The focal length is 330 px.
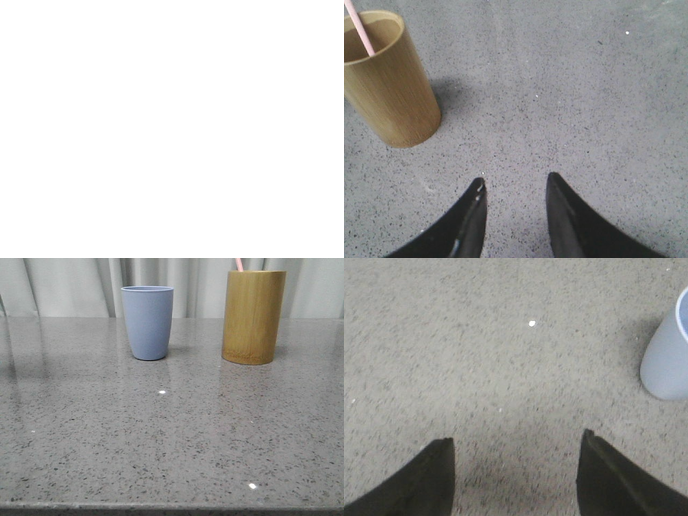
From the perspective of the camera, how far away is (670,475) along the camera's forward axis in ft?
0.995

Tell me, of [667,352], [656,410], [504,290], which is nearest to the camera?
[667,352]

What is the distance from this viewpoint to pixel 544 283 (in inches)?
14.97

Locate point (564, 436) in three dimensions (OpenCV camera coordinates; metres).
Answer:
(0.045, 0.046, 0.313)

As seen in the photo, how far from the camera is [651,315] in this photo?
0.368 meters

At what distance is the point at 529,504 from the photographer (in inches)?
11.43

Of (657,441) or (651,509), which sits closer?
(651,509)

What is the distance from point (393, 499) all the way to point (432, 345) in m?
0.283

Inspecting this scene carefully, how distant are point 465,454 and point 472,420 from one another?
1.27 inches

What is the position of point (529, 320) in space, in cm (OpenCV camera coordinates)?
(1.4, -7.2, 36.1)

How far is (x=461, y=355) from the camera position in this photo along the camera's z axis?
1.121 ft

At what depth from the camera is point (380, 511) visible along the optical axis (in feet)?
0.237

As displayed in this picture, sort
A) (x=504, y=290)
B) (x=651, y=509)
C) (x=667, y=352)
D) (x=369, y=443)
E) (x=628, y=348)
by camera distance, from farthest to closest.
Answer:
(x=504, y=290) → (x=628, y=348) → (x=369, y=443) → (x=667, y=352) → (x=651, y=509)

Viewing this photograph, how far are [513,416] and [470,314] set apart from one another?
124 millimetres

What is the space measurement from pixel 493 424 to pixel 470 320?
0.119 meters

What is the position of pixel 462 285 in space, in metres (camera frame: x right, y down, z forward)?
(-0.060, -0.113, 0.375)

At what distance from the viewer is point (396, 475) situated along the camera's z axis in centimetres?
8.9

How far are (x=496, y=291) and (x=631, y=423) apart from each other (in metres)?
0.201

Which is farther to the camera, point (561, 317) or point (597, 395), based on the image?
point (561, 317)

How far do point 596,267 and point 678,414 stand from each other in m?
0.188

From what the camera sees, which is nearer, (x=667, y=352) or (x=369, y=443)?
(x=667, y=352)

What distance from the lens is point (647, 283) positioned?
15.13 inches

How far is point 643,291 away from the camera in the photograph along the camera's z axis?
380 millimetres
